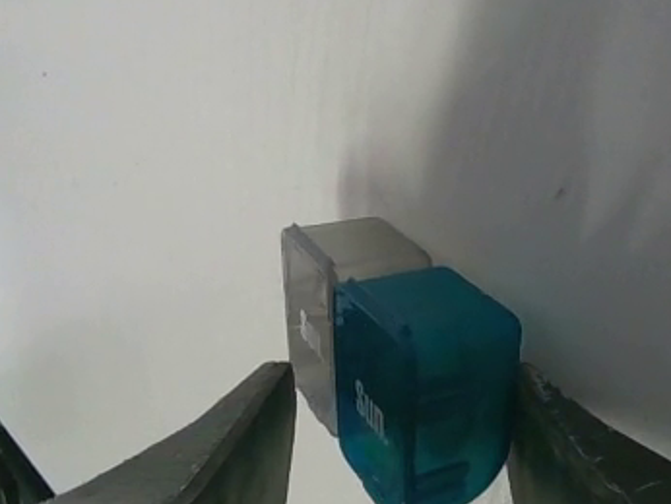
The spot at pixel x=332, y=446 is at a depth of two hundred five millimetres.
Of the spot at pixel x=144, y=322 and the spot at pixel x=299, y=72, the camera is closer to the spot at pixel x=299, y=72.
The distance from the spot at pixel x=10, y=130 to the spot at pixel x=439, y=464 is two hundred fifty-seven millimetres.
From the viewpoint of this photo, the spot at pixel x=10, y=130 is three hundred twenty-one millimetres away.
Between the spot at pixel x=415, y=165 and the spot at pixel x=439, y=464, the one that lies farther from the camera is the spot at pixel x=415, y=165.
The distance separating the spot at pixel x=415, y=165 and the spot at pixel x=156, y=278 is roughly one hundred thirty-two millimetres.
From where the picture was taken, the spot at pixel x=156, y=278 is about two hundred fifty-eight millimetres away.
